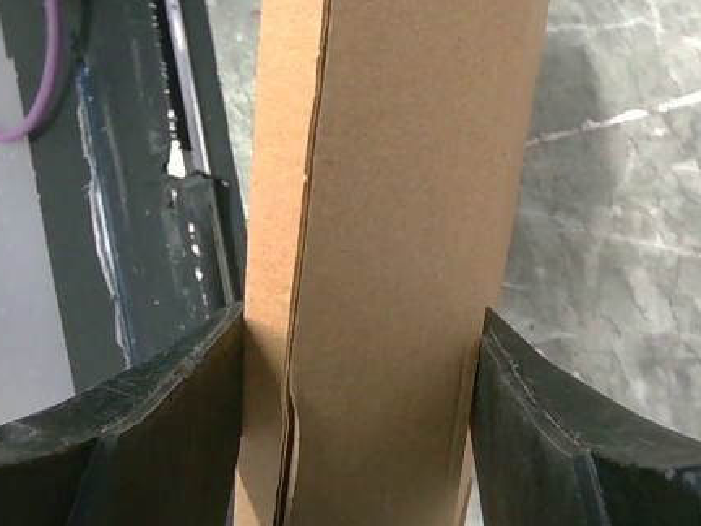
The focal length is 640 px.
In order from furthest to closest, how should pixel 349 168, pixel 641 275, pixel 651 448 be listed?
pixel 641 275 → pixel 349 168 → pixel 651 448

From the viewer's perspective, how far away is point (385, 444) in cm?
13.1

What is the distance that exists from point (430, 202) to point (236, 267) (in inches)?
8.94

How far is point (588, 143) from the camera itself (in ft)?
0.771

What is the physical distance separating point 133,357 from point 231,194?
114mm

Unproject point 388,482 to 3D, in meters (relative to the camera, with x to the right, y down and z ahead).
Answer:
(0.008, 0.046, 0.134)

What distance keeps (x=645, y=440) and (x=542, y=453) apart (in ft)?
0.039

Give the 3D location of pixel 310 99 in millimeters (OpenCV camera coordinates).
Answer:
(-7, -28, 108)

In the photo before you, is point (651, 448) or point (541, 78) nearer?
point (651, 448)

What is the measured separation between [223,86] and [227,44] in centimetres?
2.1

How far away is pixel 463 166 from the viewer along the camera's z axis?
0.405ft

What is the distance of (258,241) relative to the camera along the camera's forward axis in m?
0.122

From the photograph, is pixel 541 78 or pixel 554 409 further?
pixel 541 78

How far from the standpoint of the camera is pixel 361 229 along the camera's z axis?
0.116m

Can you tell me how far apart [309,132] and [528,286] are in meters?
0.165

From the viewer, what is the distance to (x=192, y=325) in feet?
1.136

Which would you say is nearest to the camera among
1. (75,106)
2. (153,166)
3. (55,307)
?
(153,166)

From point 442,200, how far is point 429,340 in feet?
0.094

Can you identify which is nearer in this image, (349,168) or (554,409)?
(554,409)

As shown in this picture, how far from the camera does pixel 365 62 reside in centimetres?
10.9

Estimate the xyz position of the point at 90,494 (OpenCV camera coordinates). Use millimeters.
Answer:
(-28, 25, 70)

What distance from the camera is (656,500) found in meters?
0.046

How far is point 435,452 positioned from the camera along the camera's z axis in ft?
0.452
